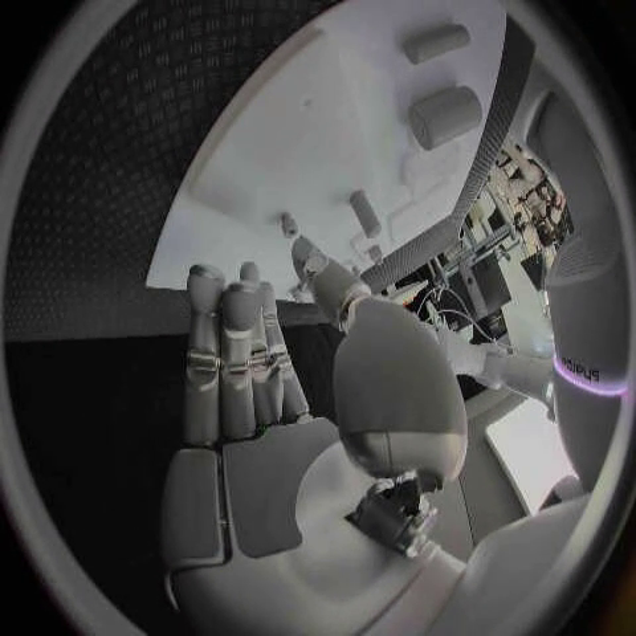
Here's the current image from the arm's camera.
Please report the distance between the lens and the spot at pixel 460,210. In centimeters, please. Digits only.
31.5
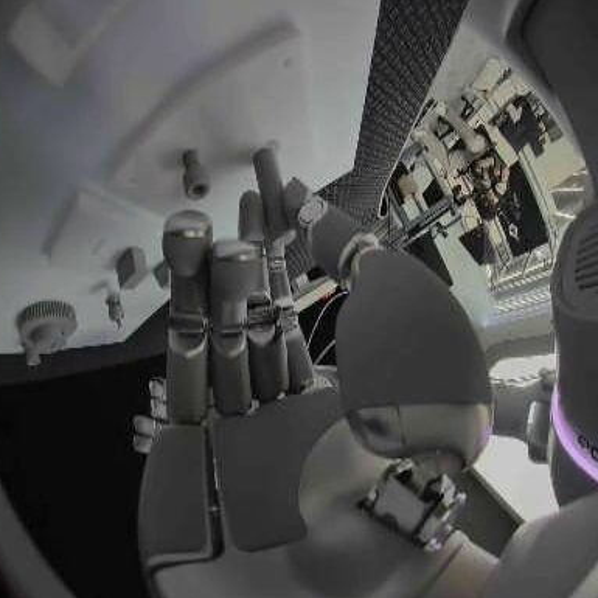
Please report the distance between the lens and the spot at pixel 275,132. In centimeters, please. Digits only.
11.5
